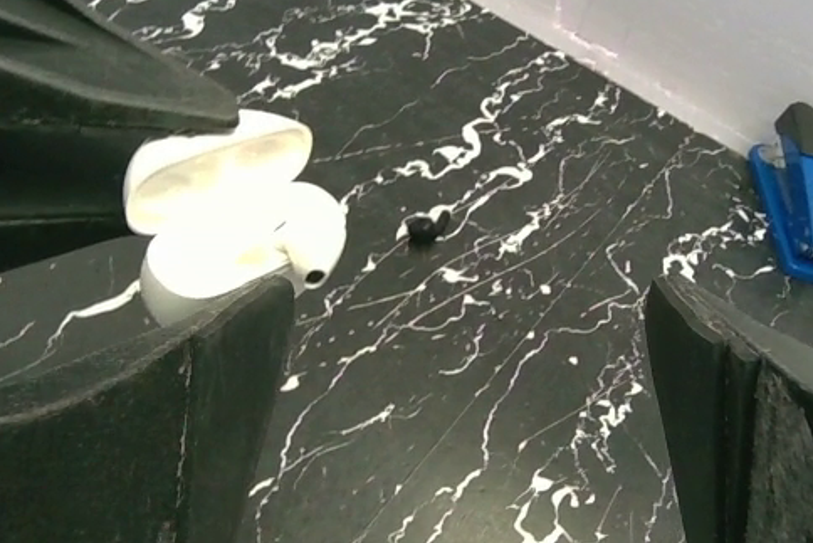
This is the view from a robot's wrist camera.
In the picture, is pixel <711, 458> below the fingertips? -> yes
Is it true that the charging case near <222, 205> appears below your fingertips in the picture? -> no
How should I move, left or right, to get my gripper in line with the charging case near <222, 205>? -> left
